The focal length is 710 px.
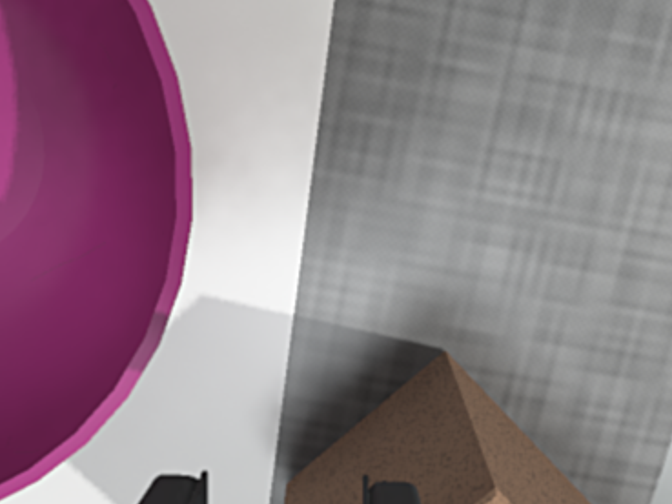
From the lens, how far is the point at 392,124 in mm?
169

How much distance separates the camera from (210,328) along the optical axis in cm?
18.4

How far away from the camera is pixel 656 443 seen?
0.634 feet

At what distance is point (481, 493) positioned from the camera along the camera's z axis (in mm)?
131

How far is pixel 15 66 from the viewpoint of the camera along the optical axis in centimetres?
16.1

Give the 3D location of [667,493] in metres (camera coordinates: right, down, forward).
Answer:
(0.417, 0.302, 0.925)

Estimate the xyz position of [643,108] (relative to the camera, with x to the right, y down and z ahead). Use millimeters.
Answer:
(74, -35, 168)

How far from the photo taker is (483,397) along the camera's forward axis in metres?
0.181

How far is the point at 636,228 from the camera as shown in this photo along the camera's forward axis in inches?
6.96

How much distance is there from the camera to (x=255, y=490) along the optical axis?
0.197 metres

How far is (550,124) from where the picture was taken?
0.169 meters

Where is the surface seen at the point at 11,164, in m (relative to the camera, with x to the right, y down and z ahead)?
(-0.077, -0.021, 0.168)
